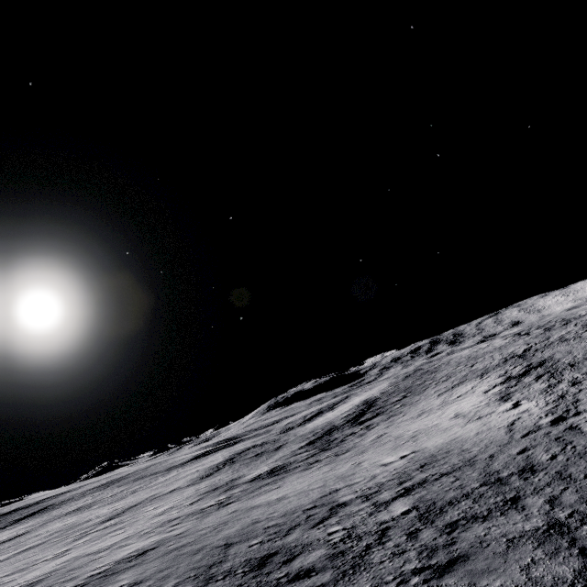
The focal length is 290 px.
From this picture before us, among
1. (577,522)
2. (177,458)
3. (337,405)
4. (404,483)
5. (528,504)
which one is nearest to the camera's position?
(577,522)

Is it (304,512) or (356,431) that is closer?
(304,512)

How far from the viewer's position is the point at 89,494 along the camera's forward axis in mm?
52531

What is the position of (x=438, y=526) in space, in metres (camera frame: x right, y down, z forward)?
(4.45, 7.15, 8.98)

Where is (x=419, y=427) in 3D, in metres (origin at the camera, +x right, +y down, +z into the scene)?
(9.50, 10.12, 22.11)

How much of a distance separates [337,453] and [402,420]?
302 inches

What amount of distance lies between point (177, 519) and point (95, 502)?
119 ft

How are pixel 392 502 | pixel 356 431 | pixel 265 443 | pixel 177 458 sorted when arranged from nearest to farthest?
pixel 392 502, pixel 356 431, pixel 265 443, pixel 177 458

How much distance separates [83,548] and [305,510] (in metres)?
16.3

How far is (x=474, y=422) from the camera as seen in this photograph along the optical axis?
1831 centimetres

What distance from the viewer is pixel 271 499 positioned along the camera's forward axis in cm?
1661

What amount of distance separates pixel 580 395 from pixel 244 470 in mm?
26552

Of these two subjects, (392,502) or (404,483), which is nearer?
(392,502)

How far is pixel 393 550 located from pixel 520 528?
3.45 meters

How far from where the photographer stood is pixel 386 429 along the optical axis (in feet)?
84.8

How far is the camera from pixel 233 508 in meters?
17.1

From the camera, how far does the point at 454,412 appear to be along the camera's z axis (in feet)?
75.0

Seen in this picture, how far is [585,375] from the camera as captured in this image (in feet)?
62.6

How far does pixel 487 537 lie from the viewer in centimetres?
787

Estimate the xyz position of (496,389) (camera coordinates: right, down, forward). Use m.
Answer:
(17.29, 8.16, 24.98)

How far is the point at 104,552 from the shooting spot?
16297 mm

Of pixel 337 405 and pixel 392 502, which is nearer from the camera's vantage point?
pixel 392 502

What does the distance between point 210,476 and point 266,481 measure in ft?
42.8
